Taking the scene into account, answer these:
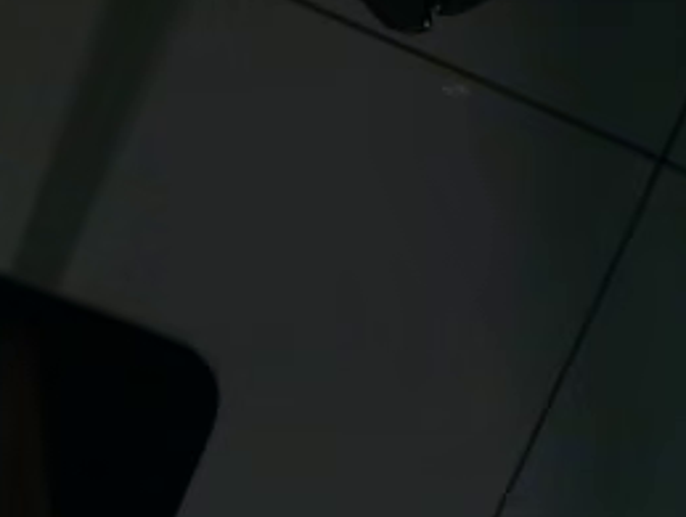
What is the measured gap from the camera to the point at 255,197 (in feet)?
2.14

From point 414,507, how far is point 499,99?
279 millimetres

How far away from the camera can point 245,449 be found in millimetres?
702

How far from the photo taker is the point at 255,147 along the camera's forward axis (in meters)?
0.64

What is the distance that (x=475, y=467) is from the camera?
2.360ft

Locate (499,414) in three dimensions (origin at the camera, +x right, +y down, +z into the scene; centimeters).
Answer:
(10.1, 10.1, 70.9)

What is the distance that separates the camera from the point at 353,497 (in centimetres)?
71.9

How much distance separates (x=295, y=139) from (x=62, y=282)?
0.558ft

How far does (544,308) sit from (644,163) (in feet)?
0.37

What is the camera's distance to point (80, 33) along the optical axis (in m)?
0.61

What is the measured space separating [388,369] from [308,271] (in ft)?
0.28

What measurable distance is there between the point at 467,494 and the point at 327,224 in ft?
0.69

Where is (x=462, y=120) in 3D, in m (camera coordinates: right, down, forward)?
(0.072, -0.086, 0.647)

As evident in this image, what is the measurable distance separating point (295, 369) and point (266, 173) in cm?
13.0

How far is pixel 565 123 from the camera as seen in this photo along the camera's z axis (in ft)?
2.14

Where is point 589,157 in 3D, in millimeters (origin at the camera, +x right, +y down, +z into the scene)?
(153, -64, 659)

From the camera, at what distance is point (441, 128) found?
64.7cm

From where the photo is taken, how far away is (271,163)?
2.120 ft
